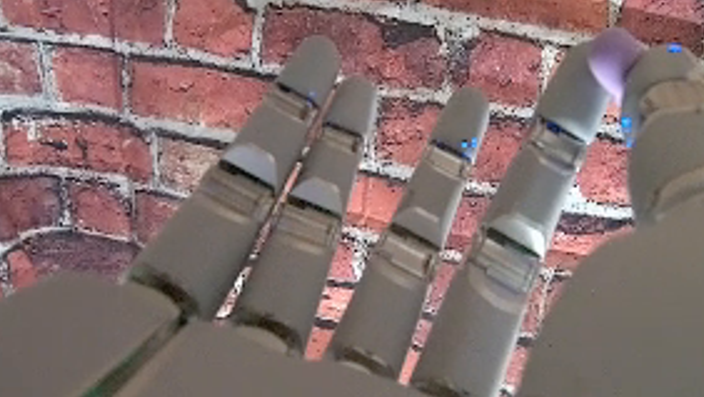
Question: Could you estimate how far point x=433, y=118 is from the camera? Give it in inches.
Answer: about 21.6in

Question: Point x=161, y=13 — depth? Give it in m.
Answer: about 0.595m

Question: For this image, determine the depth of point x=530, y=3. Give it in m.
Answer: about 0.530m

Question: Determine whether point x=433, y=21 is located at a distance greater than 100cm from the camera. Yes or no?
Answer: no

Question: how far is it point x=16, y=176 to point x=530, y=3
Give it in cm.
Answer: about 59.3cm

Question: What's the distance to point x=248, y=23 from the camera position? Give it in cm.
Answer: about 57.4cm

